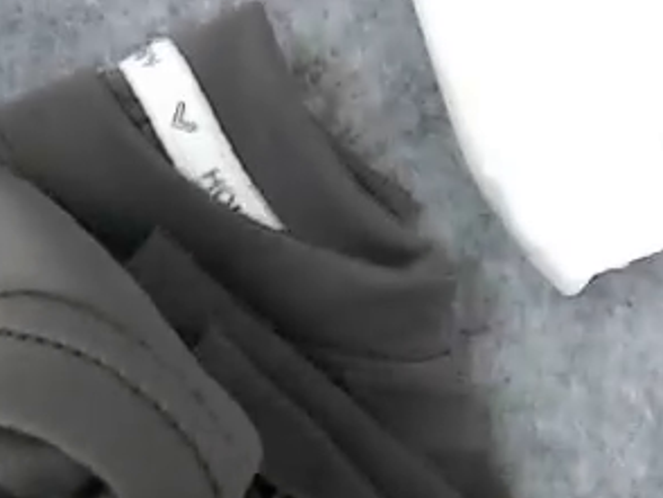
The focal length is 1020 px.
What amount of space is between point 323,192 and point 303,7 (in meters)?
0.045

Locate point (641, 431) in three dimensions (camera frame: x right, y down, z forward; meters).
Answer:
(0.064, 0.038, 0.216)

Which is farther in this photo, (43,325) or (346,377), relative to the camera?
(346,377)

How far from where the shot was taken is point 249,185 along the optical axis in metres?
0.180

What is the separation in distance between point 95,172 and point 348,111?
0.058 metres

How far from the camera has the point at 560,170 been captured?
0.197m

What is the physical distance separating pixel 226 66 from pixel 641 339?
0.104 m

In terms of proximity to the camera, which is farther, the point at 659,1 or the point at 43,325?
the point at 659,1

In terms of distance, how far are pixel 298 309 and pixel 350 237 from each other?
0.054 ft

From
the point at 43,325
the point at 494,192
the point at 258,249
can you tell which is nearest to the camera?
the point at 43,325

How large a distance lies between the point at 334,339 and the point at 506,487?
5.2cm

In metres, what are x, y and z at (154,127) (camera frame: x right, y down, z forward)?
(-0.030, -0.021, 0.177)

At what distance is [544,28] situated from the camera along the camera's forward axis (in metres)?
0.202

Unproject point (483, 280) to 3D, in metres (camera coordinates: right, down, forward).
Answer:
(0.031, 0.007, 0.212)

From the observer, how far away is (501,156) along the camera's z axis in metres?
0.200

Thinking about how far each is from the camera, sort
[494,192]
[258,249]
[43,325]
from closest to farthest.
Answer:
[43,325] → [258,249] → [494,192]

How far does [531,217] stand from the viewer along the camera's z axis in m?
0.196

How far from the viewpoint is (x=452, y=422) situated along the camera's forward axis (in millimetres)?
198

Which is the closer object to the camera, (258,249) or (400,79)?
(258,249)

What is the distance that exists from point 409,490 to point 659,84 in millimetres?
90

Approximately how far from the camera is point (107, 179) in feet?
0.567

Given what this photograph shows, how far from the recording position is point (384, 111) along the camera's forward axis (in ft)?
0.689

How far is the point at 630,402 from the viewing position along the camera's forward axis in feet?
0.710
